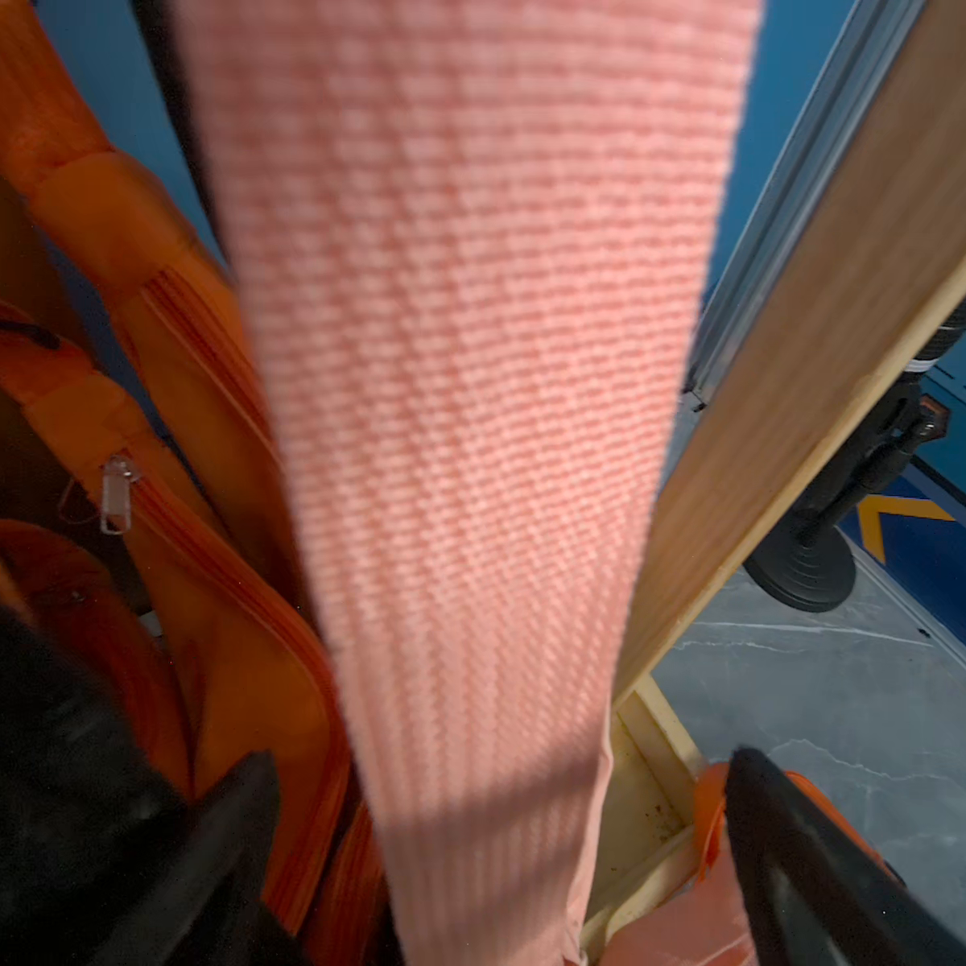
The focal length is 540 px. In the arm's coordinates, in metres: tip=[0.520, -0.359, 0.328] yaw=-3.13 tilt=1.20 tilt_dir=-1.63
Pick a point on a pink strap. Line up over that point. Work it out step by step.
Pink strap: pixel (498, 206)
Where the gripper would land: (420, 924)
Offset right in the image ≈ -0.015 m, after correcting for the viewing angle (in raw pixels, the point is right of the landing spot)
Offset up in the image ≈ 0.019 m
Image right, in the arm's axes = (cos(yaw), sin(yaw)) = (cos(-3.13), sin(-3.13)) = (-1.000, -0.012)
Image up, in the arm's axes = (-sin(yaw), cos(yaw)) = (0.012, -1.000)
Move = offset right * image right + offset up * image up = -0.015 * (-1.000, -0.012) + 0.019 * (0.012, -1.000) = (0.015, -0.019) m
New position = tip + move = (0.520, -0.359) + (0.015, -0.019) = (0.535, -0.378) m
Length of the move = sqrt(0.015^2 + (-0.019)^2) = 0.024 m
Lined up to begin with (within 0.02 m)? 0.024 >= 0.02, so no
